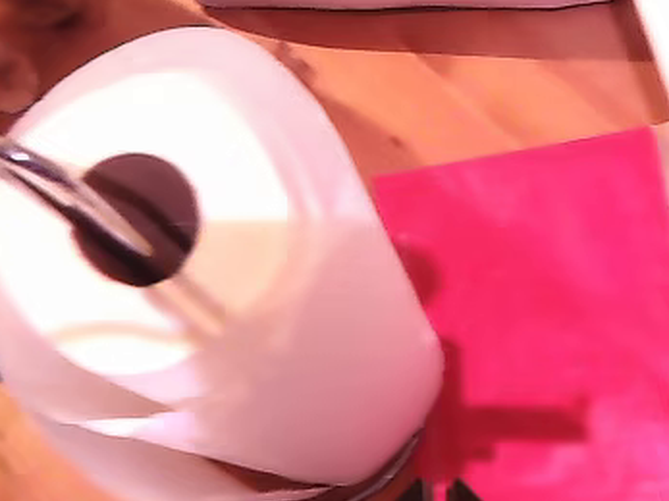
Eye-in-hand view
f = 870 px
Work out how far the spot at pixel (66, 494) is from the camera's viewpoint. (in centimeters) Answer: 47.6 centimeters
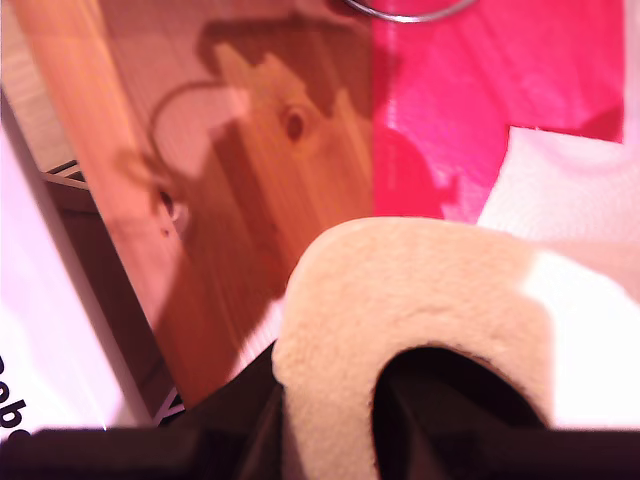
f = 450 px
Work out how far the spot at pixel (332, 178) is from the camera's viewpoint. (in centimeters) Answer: 30.2 centimeters
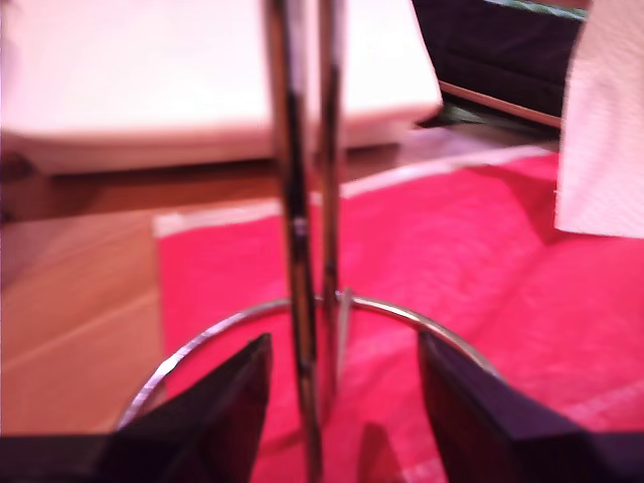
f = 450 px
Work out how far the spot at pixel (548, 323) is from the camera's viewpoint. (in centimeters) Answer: 18.2 centimeters
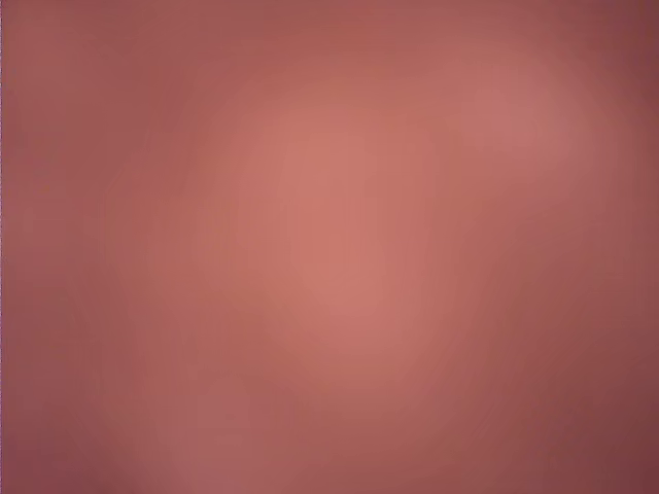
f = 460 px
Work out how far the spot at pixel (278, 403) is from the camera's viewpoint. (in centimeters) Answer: 3.1 centimeters
